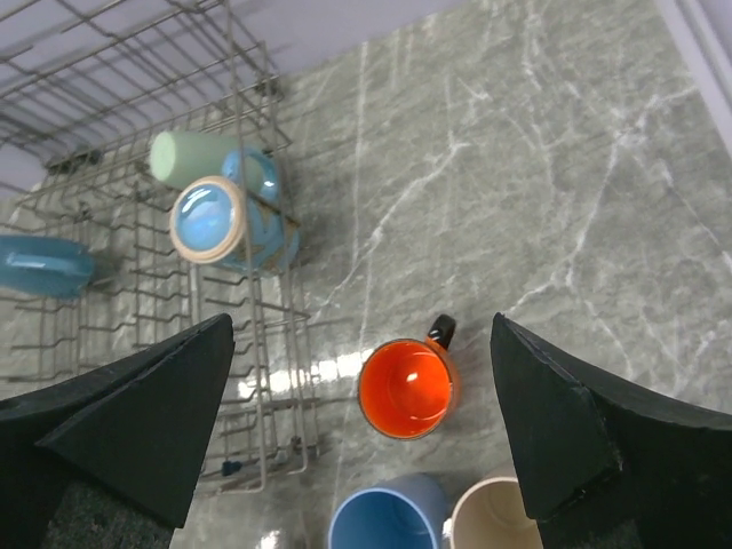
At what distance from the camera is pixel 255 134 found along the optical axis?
625mm

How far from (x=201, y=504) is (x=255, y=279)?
277mm

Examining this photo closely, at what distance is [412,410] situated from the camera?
46.9 cm

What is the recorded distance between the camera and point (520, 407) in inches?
4.60

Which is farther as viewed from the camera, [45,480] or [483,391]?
[483,391]

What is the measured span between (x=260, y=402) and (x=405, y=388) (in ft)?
0.495

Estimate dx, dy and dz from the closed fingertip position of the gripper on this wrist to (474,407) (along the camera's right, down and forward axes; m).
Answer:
(0.108, 0.121, 0.313)

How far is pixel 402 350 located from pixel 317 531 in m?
0.231

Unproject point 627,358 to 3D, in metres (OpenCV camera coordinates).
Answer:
(0.243, 0.083, 0.429)

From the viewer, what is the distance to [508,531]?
0.418m

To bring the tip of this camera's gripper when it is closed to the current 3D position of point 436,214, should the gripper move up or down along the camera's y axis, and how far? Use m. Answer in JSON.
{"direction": "up", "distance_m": 0.085}

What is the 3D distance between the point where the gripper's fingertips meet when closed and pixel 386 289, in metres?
0.369

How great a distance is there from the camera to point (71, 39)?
49.8 cm

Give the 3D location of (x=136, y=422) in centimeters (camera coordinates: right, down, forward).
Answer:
(-4.9, 3.1, 9.2)

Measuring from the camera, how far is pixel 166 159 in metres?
0.459

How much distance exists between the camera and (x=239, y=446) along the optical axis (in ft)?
1.746

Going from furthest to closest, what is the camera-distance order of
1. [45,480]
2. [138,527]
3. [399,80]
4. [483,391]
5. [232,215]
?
[399,80] > [483,391] > [232,215] > [138,527] > [45,480]

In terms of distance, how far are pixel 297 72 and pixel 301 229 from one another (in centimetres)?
23.2

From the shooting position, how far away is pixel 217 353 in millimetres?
137

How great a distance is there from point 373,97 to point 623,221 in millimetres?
333

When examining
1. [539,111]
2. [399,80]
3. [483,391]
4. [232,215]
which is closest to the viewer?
[232,215]

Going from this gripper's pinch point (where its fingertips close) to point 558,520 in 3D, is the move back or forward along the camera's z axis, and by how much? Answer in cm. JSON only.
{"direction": "back", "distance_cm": 5.6}

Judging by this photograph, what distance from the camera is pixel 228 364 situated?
14.7 centimetres

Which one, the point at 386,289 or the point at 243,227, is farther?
the point at 386,289

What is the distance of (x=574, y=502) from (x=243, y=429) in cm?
51.0

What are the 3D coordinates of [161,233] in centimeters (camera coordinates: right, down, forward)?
(-30.4, -5.5, 63.9)

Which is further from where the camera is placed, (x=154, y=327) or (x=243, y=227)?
(x=154, y=327)
